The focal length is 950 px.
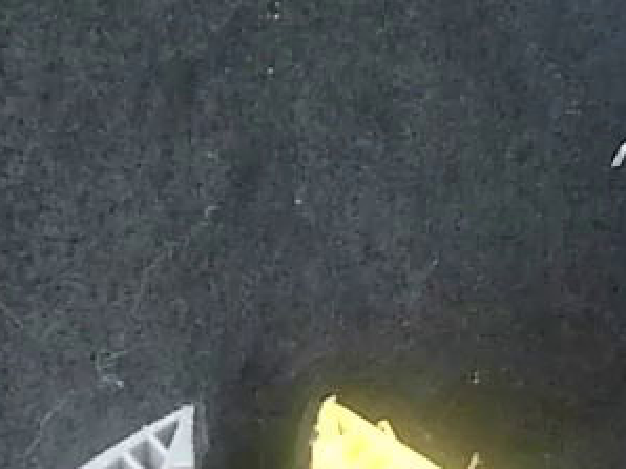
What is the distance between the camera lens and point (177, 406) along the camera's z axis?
0.13 metres

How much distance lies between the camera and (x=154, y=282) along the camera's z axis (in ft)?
0.42

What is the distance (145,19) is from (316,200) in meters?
0.03

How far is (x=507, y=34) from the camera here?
0.433 ft

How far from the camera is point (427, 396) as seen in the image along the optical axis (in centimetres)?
12.7

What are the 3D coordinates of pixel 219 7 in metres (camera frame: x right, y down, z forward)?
(-0.013, -0.031, 0.131)

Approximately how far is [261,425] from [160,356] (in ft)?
0.05

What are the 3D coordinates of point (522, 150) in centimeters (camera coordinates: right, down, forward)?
(2.8, -1.1, 13.0)

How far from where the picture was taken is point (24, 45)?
13.0 centimetres

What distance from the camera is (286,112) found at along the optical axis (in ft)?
0.43

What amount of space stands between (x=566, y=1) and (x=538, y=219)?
1.20 inches

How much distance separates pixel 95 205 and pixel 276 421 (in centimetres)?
3.8

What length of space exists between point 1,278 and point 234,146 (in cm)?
3.6

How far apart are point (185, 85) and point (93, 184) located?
0.02 meters

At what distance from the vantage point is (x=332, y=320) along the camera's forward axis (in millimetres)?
127

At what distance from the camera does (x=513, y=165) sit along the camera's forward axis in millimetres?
130

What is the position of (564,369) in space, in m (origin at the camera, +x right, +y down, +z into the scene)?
(0.034, 0.018, 0.127)

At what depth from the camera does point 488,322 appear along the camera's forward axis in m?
0.13
